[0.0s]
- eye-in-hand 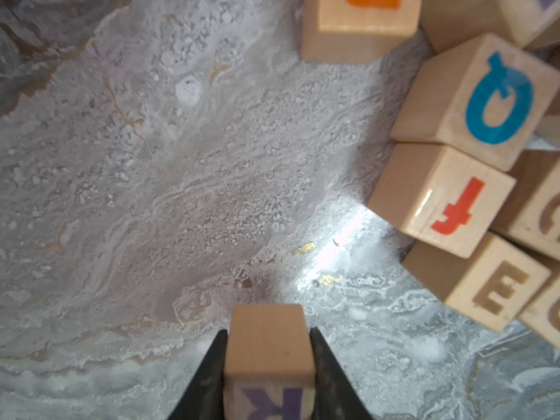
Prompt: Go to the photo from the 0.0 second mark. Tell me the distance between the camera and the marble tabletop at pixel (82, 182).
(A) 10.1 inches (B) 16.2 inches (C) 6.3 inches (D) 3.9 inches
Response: D

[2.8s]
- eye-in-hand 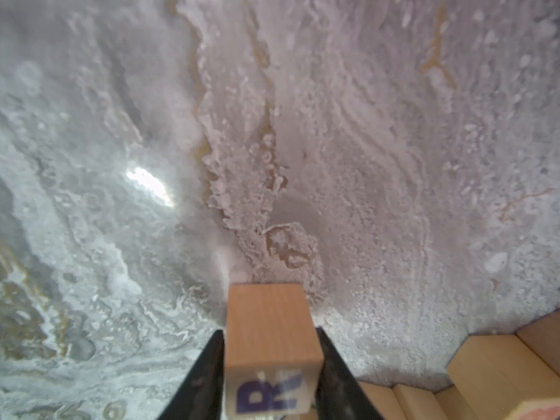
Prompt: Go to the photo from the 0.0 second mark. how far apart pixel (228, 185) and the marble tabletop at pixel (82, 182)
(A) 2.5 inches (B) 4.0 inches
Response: A

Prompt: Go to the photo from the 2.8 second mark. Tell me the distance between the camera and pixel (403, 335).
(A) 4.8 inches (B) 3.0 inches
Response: A

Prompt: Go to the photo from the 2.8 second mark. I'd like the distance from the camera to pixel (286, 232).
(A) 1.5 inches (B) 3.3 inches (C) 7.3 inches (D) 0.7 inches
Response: B

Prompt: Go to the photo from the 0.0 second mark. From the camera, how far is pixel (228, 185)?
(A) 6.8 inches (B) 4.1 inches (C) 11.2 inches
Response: B

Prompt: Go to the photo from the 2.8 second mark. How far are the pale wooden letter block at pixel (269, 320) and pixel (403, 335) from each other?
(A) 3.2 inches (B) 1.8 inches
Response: A

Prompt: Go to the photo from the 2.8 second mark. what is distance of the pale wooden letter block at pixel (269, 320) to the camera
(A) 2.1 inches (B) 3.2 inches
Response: B

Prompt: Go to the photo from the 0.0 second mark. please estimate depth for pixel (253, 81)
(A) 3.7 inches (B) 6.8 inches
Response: A

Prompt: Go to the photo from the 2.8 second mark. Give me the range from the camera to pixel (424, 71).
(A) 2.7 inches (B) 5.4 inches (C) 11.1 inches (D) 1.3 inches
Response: A

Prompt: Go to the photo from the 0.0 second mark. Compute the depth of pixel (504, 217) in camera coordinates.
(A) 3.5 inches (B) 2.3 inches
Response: A

